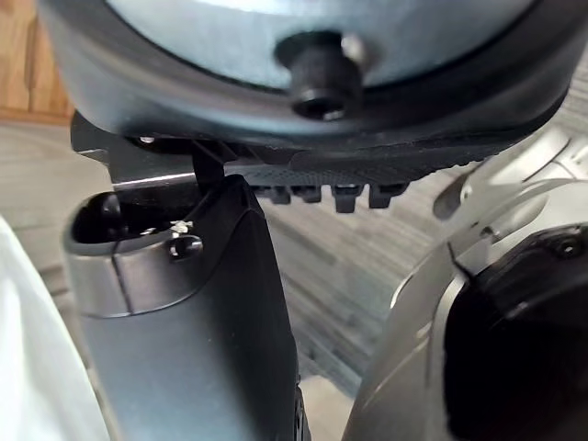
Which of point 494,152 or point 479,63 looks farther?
point 494,152

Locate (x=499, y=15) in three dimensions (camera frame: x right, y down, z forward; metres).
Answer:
(0.030, -0.032, 0.042)

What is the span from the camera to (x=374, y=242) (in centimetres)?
69.2

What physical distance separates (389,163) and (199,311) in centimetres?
5.9

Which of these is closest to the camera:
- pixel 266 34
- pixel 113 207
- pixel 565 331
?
pixel 266 34

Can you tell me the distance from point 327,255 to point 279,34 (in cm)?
72.0

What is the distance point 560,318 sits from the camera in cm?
12.3

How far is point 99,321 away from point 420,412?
11.7cm

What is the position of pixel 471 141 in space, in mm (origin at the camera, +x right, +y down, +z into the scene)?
(40, -19, 65)

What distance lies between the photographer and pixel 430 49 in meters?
0.043

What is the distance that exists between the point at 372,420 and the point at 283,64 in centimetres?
13.5

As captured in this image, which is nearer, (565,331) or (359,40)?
(359,40)

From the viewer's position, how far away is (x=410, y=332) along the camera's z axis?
5.58 inches

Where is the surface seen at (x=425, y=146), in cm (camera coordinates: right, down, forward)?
(3.0, -1.9, 6.7)

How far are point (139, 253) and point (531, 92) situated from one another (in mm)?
78

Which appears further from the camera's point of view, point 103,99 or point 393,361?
point 393,361

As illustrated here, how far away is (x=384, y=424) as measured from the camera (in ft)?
0.371

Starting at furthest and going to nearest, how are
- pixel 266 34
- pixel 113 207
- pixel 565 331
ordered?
pixel 565 331, pixel 113 207, pixel 266 34

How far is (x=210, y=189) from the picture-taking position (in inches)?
2.39

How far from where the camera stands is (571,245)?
0.490 feet

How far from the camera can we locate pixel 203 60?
45 mm

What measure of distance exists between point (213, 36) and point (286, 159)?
35mm

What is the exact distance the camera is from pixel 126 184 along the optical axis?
0.190 feet
